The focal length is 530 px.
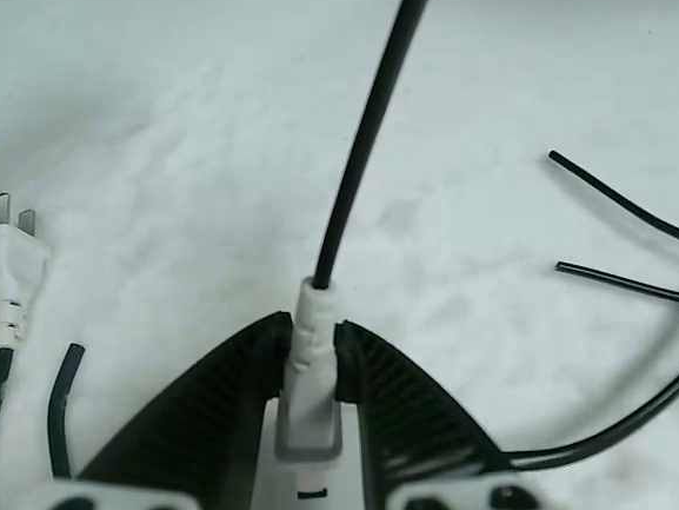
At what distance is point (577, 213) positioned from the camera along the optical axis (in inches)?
8.04

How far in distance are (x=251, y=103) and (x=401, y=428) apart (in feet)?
0.61

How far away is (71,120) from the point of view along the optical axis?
0.23 m

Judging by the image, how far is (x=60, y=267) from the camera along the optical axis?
18.9cm

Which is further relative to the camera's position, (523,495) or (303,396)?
(303,396)

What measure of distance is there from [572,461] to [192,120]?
19.5 cm

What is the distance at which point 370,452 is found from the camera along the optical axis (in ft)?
0.29

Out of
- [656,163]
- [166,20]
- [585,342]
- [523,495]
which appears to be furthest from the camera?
[166,20]

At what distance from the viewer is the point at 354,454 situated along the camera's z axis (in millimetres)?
150

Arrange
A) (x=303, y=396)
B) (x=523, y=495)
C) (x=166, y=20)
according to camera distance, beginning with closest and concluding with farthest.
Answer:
(x=523, y=495) → (x=303, y=396) → (x=166, y=20)

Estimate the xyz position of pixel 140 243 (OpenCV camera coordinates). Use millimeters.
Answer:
(-73, -4, 195)

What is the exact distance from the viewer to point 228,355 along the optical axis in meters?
0.12

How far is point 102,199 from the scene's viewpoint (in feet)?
0.68

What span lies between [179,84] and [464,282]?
0.530ft

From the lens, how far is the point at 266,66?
259 millimetres

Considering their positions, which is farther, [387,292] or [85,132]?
[85,132]

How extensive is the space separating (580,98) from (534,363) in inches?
5.52

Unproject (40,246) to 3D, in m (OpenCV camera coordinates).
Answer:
(-0.104, -0.003, 0.186)

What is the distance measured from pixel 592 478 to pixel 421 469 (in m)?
0.09

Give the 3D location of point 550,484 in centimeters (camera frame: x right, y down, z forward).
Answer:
(5.8, 6.3, 14.6)

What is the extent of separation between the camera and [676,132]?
232 millimetres

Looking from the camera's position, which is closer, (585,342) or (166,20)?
(585,342)

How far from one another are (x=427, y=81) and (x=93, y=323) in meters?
0.18
